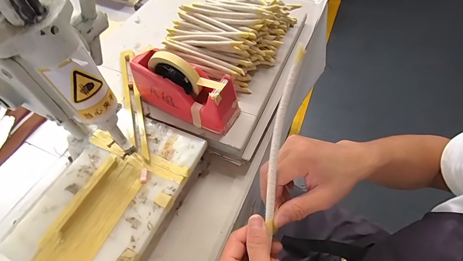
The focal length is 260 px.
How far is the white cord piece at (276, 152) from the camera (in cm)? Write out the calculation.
Opposite edges: (298, 45), (266, 227)
True size ≈ 19.6 cm
Size in pixels = sqrt((298 - 266)^2 + (227 - 45)^2) = 185 px
Distance = focal length * true size / size in pixels = 260 * 19.6 / 185 = 27.5 cm
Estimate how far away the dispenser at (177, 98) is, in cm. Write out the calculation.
Opposite edges: (129, 66), (240, 111)
True size ≈ 21.9 cm
Size in pixels = sqrt((240 - 129)^2 + (111 - 66)^2) = 120 px
Distance = focal length * true size / size in pixels = 260 * 21.9 / 120 = 47.5 cm
